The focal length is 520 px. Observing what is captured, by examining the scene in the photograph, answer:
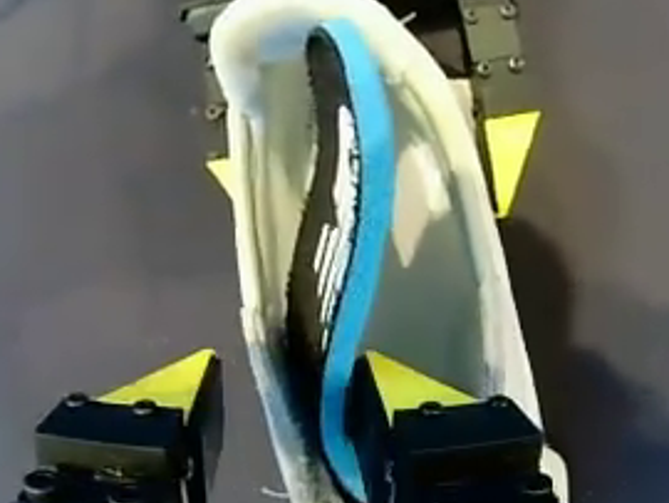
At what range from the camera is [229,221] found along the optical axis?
0.24 metres

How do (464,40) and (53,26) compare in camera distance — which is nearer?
(464,40)

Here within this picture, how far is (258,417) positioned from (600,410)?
0.509 ft

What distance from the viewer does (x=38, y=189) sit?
0.27m

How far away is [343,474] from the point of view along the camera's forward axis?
0.13 m

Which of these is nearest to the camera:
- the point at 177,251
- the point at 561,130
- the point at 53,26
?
the point at 561,130

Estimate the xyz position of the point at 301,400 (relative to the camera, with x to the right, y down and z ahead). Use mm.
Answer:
(-8, 39, 131)

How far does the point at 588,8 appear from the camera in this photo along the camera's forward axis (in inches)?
7.71

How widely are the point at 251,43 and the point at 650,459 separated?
9.28 inches

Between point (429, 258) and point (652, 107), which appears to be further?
point (652, 107)

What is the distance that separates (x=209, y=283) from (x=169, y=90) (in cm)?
10.0

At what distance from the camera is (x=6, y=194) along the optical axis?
0.28 metres

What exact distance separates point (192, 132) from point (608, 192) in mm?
195

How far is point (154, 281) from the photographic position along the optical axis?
0.25 m

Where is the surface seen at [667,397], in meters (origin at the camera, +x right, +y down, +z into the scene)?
(0.148, 0.071, 0.193)

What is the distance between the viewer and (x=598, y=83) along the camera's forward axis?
0.646 feet

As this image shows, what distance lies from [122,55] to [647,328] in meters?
0.29

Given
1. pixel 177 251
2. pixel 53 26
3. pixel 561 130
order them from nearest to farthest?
pixel 561 130 < pixel 177 251 < pixel 53 26

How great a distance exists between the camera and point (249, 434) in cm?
24.0

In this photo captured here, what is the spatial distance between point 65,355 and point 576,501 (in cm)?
27.5

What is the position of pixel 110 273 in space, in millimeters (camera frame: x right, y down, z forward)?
(-117, 15, 258)

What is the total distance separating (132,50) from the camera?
253 mm

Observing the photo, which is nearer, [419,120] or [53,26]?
[419,120]
